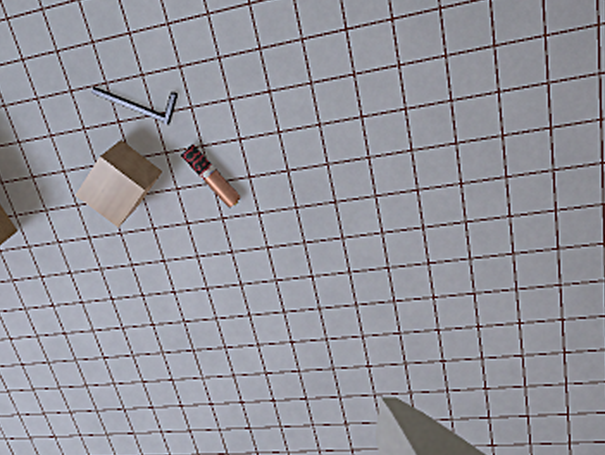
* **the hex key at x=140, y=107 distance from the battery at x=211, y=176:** 5.9 cm
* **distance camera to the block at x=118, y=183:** 38.5 cm
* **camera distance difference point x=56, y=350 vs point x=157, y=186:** 7.0 cm
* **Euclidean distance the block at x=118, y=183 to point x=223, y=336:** 13.9 cm
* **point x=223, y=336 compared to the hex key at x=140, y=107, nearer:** the hex key at x=140, y=107
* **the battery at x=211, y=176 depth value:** 39.9 cm
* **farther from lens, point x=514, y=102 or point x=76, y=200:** point x=76, y=200
